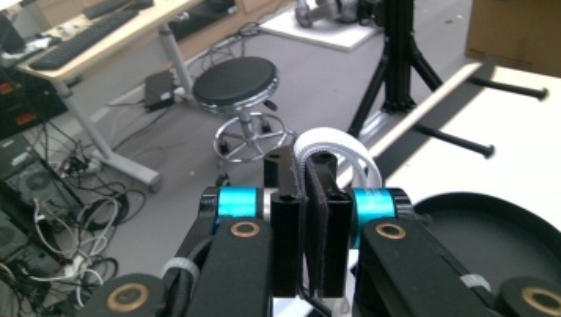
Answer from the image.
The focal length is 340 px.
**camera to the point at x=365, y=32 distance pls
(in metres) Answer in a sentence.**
It's 2.22 metres away.

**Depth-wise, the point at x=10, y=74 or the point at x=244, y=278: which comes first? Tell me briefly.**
Looks like the point at x=244, y=278.

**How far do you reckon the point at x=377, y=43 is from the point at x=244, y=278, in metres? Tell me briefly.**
About 2.28 metres, straight-line.

